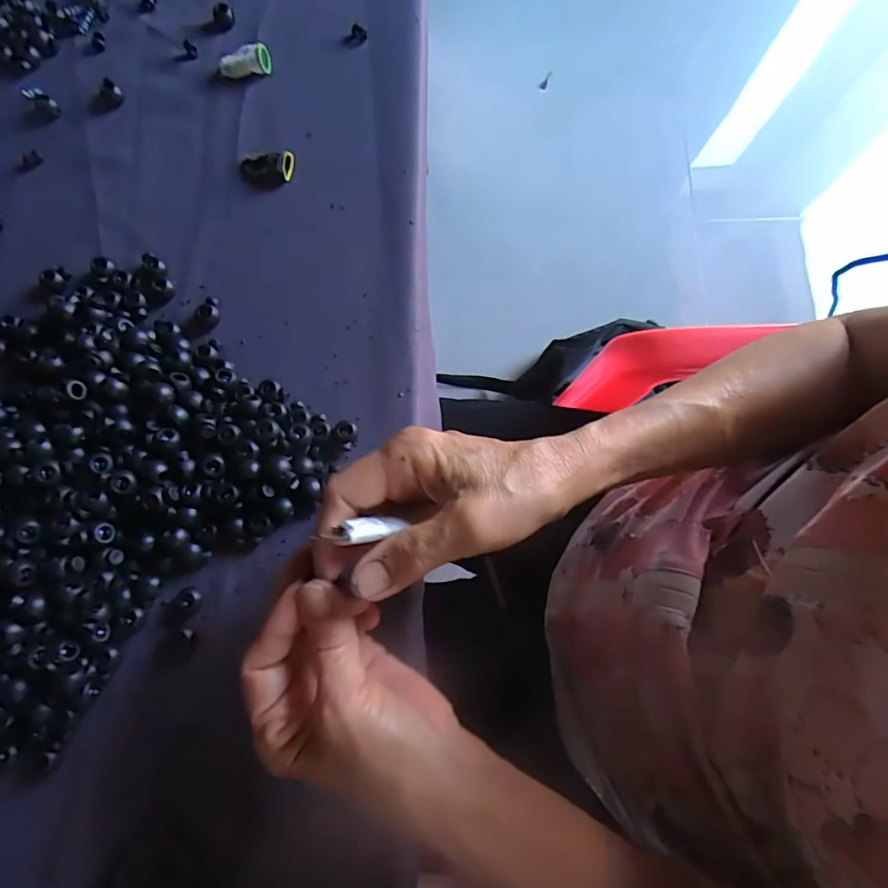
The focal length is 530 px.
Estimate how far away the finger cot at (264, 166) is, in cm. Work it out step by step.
Opposite edges: (240, 174), (295, 166)
True span ≈ 4.0 cm
Span in pixels = √((295 − 240)² + (174 − 166)²) = 56 px
Distance from the camera = focal length × true span / span in pixels = 530 × 4.0 / 56 = 37.9 cm
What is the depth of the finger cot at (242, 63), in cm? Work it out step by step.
Opposite edges: (218, 66), (271, 59)
True span ≈ 3.9 cm
Span in pixels = √((271 − 218)² + (66 − 59)²) = 53 px
Distance from the camera = focal length × true span / span in pixels = 530 × 3.9 / 53 = 39.0 cm
